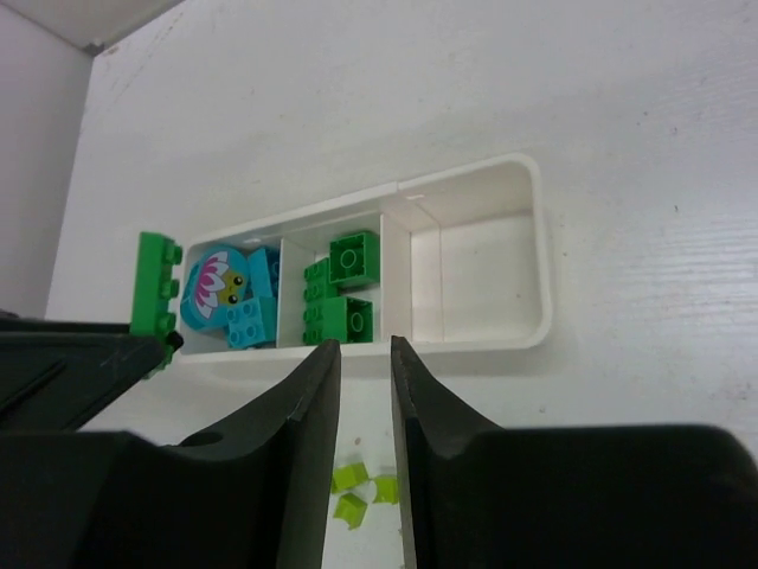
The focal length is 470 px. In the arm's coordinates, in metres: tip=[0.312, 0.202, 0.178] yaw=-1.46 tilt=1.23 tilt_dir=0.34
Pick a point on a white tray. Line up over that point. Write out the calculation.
White tray: pixel (464, 287)
Going straight down, the gripper lands at: (518, 382)
Error right in the picture ≈ -0.026 m
Error up in the picture ≈ 0.061 m
Picture right, in the arm's axes = (cos(yaw), sin(yaw)) = (cos(-1.46), sin(-1.46)) = (0.111, -0.994)
Picture up, in the arm's axes = (-sin(yaw), cos(yaw)) = (0.994, 0.111)
Move = error right · picture right + error up · picture up = -0.026 · (0.111, -0.994) + 0.061 · (0.994, 0.111) = (0.058, 0.033) m
Goal = tip + move = (0.312, 0.202) + (0.058, 0.033) = (0.370, 0.235) m
Distance to move = √(0.058² + 0.033²) = 0.067 m
Lined up before moving (within 0.02 m)? 0.067 ≥ 0.02, so no
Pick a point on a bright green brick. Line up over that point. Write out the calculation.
Bright green brick: pixel (353, 254)
Going straight down, the gripper lands at: (518, 382)
Error right in the picture ≈ -0.098 m
Error up in the picture ≈ 0.093 m
Picture right, in the arm's axes = (cos(yaw), sin(yaw)) = (cos(-1.46), sin(-1.46)) = (0.111, -0.994)
Picture up, in the arm's axes = (-sin(yaw), cos(yaw)) = (0.994, 0.111)
Move = error right · picture right + error up · picture up = -0.098 · (0.111, -0.994) + 0.093 · (0.994, 0.111) = (0.082, 0.108) m
Goal = tip + move = (0.312, 0.202) + (0.082, 0.108) = (0.394, 0.310) m
Distance to move = √(0.082² + 0.108²) = 0.136 m
Lined up before moving (within 0.02 m)? 0.136 ≥ 0.02, so no
